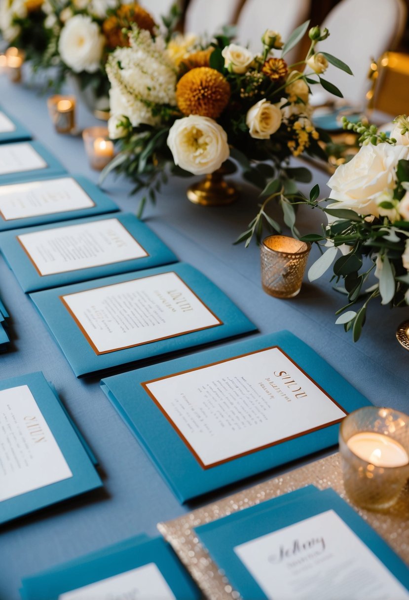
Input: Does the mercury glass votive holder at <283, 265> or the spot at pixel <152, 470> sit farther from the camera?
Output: The mercury glass votive holder at <283, 265>, by depth.
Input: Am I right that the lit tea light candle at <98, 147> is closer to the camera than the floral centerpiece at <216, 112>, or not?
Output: No.
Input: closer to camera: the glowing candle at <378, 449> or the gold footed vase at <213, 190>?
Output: the glowing candle
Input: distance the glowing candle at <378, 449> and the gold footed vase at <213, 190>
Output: roughly 53.8cm
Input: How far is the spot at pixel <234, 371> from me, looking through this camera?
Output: About 88.8cm.
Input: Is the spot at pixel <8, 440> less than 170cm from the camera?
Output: Yes.
